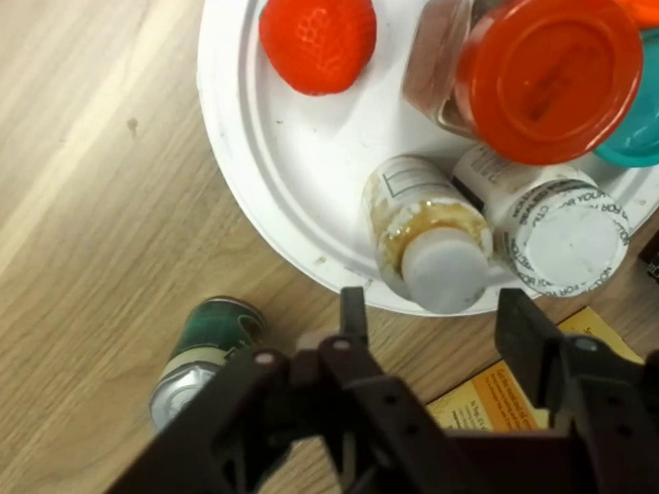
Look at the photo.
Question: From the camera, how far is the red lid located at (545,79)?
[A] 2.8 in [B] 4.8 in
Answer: B

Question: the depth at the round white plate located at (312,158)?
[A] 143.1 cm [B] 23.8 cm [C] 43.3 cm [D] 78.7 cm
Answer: B

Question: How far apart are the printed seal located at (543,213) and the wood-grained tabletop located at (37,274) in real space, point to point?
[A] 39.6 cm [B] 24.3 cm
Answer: B

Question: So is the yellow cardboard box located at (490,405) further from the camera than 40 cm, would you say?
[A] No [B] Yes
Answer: A

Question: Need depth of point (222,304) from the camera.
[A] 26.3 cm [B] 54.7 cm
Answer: A

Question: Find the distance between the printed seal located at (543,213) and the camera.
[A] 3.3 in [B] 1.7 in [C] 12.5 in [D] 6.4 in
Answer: D

